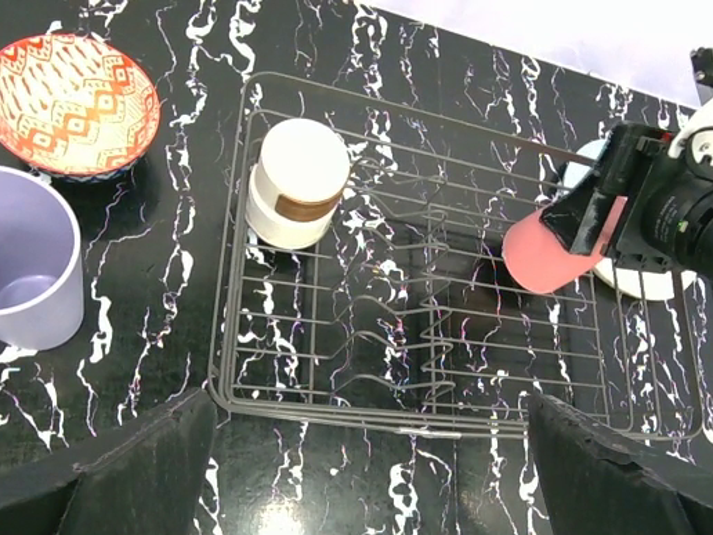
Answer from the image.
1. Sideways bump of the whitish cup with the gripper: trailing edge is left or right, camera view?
right
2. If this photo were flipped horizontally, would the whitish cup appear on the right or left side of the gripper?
right
